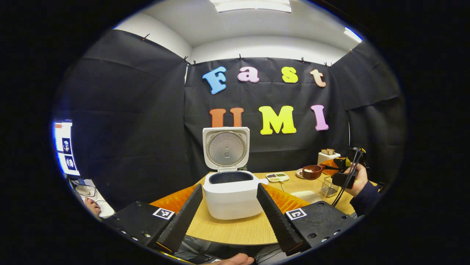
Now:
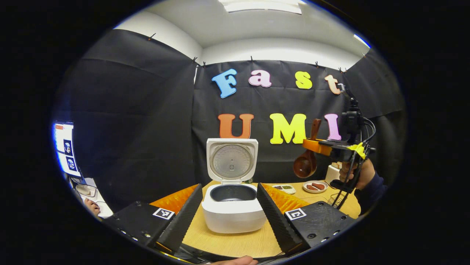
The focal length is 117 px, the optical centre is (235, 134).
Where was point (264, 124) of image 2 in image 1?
[254, 116]
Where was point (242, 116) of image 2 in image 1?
[233, 110]
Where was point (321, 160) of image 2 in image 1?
[310, 147]
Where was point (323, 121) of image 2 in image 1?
[309, 111]
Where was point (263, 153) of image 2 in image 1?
[254, 143]
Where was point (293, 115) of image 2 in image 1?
[280, 107]
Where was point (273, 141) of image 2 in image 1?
[263, 132]
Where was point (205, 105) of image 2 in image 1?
[196, 101]
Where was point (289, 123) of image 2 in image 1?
[277, 114]
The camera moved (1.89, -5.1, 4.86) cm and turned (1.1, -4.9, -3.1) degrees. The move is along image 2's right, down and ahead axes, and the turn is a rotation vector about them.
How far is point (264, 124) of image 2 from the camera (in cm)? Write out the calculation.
In image 1: (254, 116)
Lens distortion: small
Without the rotation = (254, 116) rotated by (-1.1, 4.9, 3.1) degrees = (265, 119)
Disparity in y = 119 - 124 = -5 px, too small to triangulate
Estimated depth: about 103.6 cm
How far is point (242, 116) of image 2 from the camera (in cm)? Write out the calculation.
In image 1: (233, 110)
Lens distortion: small
Without the rotation = (233, 110) rotated by (-1.1, 4.9, 3.1) degrees = (244, 112)
Disparity in y = 112 - 116 = -4 px, too small to triangulate
Estimated depth: about 107.2 cm
